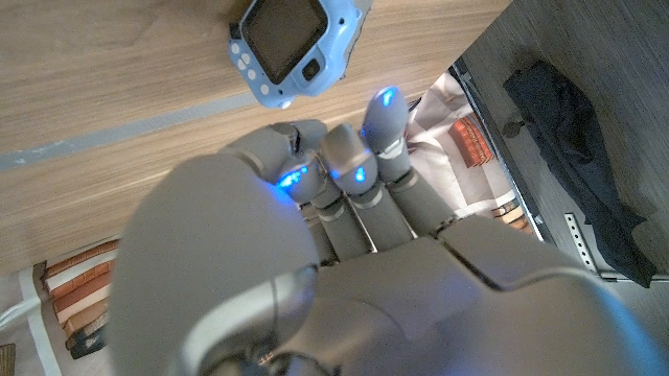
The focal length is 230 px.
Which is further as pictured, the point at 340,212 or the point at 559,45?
the point at 559,45

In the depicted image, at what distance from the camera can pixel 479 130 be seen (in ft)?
1.808

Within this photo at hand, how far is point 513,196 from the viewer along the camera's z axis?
541 mm

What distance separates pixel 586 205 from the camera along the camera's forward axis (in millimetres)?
1495

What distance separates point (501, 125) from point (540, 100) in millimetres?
442

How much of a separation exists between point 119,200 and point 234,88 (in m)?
0.223

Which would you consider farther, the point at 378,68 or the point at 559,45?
the point at 559,45

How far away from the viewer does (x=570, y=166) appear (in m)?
1.469

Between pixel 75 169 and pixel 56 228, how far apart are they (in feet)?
0.480

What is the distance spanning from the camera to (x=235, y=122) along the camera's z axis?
252mm

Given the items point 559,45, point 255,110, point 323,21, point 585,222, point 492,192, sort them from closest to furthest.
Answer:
point 323,21, point 255,110, point 492,192, point 559,45, point 585,222

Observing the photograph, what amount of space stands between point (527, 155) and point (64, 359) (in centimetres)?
247.9

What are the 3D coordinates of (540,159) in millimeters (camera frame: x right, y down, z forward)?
(1575, -238, 1730)

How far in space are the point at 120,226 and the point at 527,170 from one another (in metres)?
2.453

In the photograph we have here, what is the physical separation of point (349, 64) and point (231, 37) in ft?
0.440

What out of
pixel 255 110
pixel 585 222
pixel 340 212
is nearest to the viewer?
pixel 340 212

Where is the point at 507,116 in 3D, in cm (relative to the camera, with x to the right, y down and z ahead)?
(140.1, -56.0, 182.7)

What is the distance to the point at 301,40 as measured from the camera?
13.6cm

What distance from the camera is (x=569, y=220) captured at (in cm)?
173.6

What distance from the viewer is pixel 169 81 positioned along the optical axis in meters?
0.169

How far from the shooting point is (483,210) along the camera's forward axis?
1.794ft

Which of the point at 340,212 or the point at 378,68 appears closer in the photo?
the point at 340,212

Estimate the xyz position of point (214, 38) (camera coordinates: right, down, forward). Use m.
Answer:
(-0.076, -0.095, 0.154)
